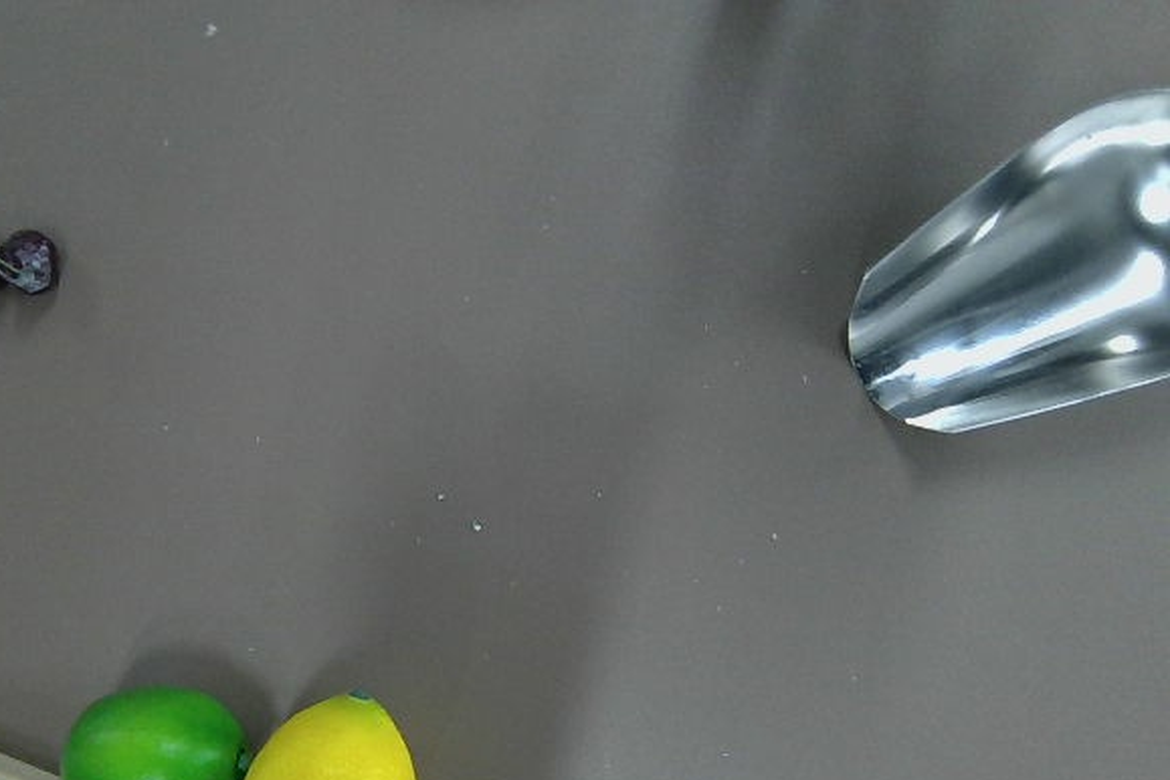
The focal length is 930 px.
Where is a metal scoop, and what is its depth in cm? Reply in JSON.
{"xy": [1023, 304], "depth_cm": 34.1}
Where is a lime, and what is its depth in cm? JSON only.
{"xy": [156, 756], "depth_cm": 34.6}
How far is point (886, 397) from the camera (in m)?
0.358
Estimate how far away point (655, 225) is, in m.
0.379
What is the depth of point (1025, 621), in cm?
35.5
